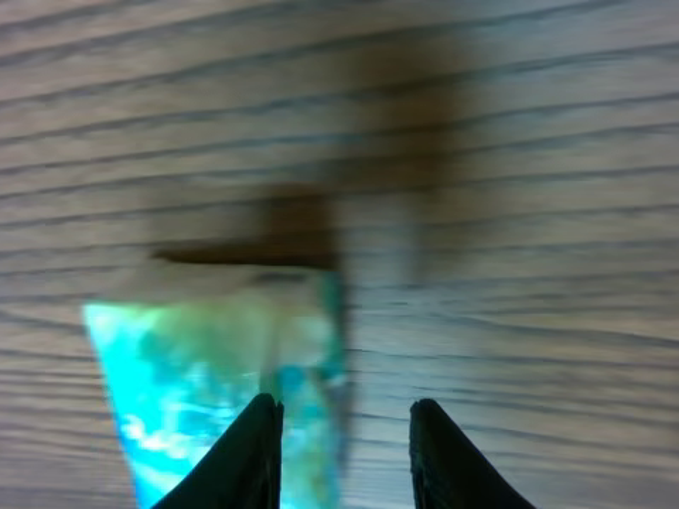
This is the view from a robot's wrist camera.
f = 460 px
<question>Find the depth of the point at x=30, y=424. Report lengths in millimeters.</question>
<answer>151 millimetres</answer>
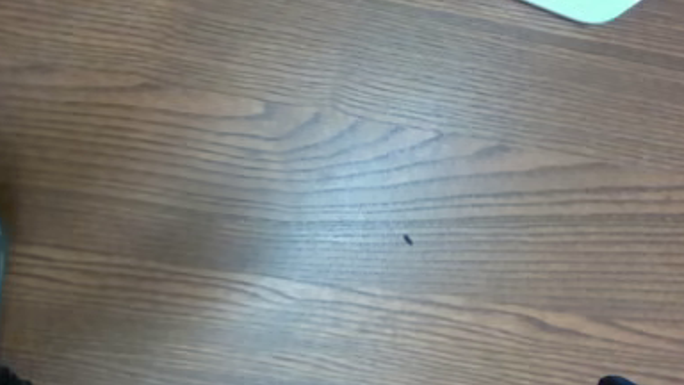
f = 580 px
<question>Find the depth of the point at x=412, y=262. Report lengths in millimeters.</question>
<answer>428 millimetres</answer>
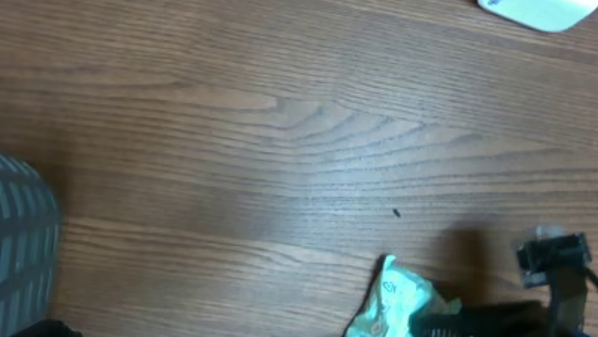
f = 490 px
<question>Find the depth of the point at x=331, y=246. Report lengths in millimeters.</question>
<answer>414 millimetres</answer>
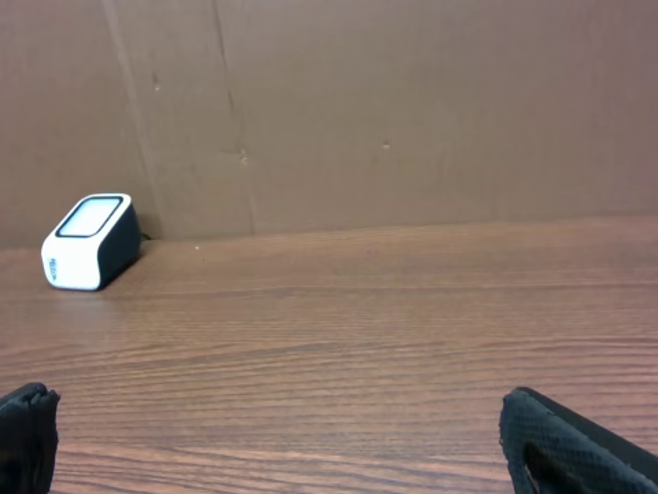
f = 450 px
<question>Find the depth of the point at x=103, y=128. Report lengths in millimeters.</question>
<answer>605 millimetres</answer>
